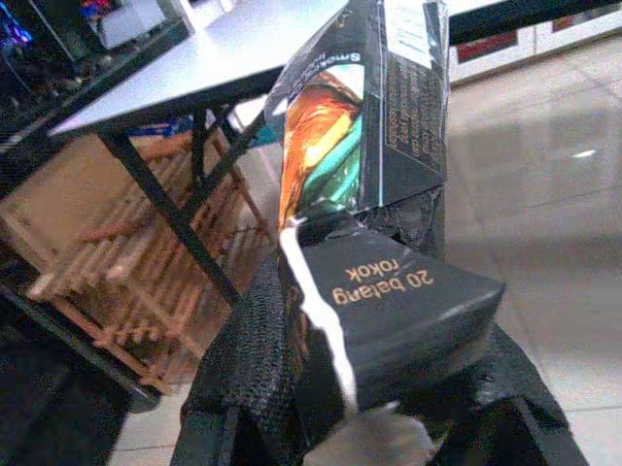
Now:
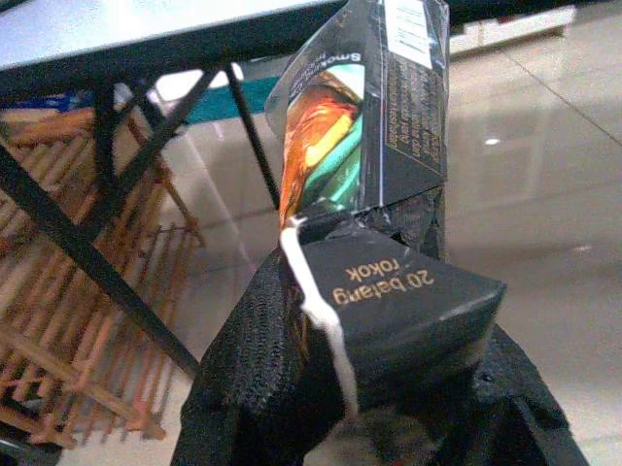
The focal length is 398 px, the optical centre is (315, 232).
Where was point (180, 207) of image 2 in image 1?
[253, 210]
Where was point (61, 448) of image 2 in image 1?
[161, 393]
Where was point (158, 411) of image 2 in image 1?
hidden
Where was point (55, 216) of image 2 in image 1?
[165, 201]
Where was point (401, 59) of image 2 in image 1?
on the gripper
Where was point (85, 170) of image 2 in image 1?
[183, 176]
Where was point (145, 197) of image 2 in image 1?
[226, 201]
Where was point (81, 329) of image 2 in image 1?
[178, 295]
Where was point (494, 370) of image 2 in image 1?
on the gripper
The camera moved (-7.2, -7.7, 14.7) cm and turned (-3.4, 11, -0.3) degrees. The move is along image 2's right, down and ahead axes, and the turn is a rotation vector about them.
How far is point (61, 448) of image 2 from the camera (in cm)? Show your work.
Same point in image 1: (161, 393)
Lens distortion: small
Corrected for the turn = (161, 393) rotated by (3.4, -11, 0.3) degrees = (69, 380)
Disparity in y = 380 - 448 = -68 px
Pixels from centre = 380 - 232 = 148 px
Depth = (focal length * move down - pixels from centre * move ahead) / disparity = (398 * (-7.7) - 148 * 14.7) / (-68) = (-3064.6 - 2175.6) / (-68) = -5240.2 / (-68) = 77.1 cm
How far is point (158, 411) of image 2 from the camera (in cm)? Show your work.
Same point in image 1: hidden, so can't triangulate
Depth by eye ~ 80.4 cm
